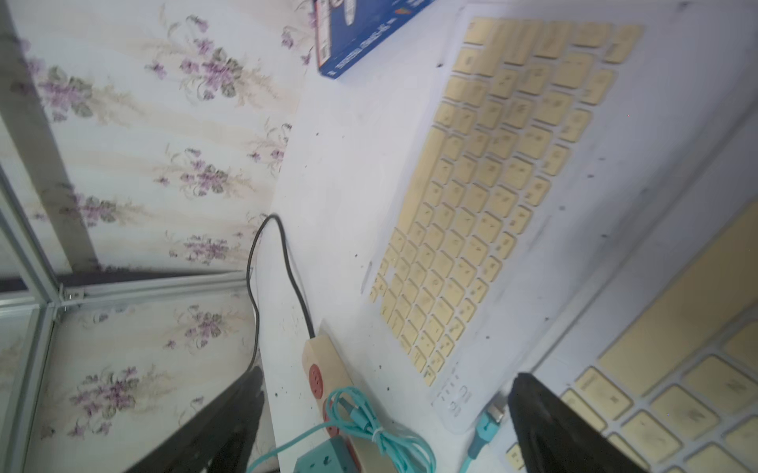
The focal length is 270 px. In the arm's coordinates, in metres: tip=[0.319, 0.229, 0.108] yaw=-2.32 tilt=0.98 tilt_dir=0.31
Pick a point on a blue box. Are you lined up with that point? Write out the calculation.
Blue box: at (353, 23)
Going straight down, the gripper lands at: (524, 321)
Gap right in the image ≈ -0.160 m
Gap up in the image ≈ 0.241 m
Image right, in the arm's axes = (cos(yaw), sin(yaw)) = (cos(-2.32), sin(-2.32)) = (-0.681, -0.732)
Image up, in the arm's axes = (-sin(yaw), cos(yaw)) = (0.732, -0.681)
Move = gap right · image right + gap up · image up = -0.160 · (-0.681, -0.732) + 0.241 · (0.732, -0.681) = (0.285, -0.047) m
New position = tip + move = (0.319, 0.229) + (0.285, -0.047) = (0.604, 0.182) m
Length of the move = √(0.285² + (-0.047)²) = 0.289 m
Lined up (within 0.02 m)? 0.289 ≥ 0.02, so no
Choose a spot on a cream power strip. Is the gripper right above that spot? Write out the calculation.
Cream power strip: at (325, 370)
Going straight down, the gripper lands at: (524, 321)
Gap right in the image ≈ -0.222 m
Gap up in the image ≈ -0.114 m
Image right, in the arm's axes = (cos(yaw), sin(yaw)) = (cos(-2.32), sin(-2.32)) = (-0.681, -0.732)
Image up, in the arm's axes = (-sin(yaw), cos(yaw)) = (0.732, -0.681)
Move = gap right · image right + gap up · image up = -0.222 · (-0.681, -0.732) + (-0.114) · (0.732, -0.681) = (0.068, 0.240) m
New position = tip + move = (0.319, 0.229) + (0.068, 0.240) = (0.387, 0.469) m
Length of the move = √(0.068² + 0.240²) = 0.249 m
Lined up (within 0.02 m)? 0.249 ≥ 0.02, so no
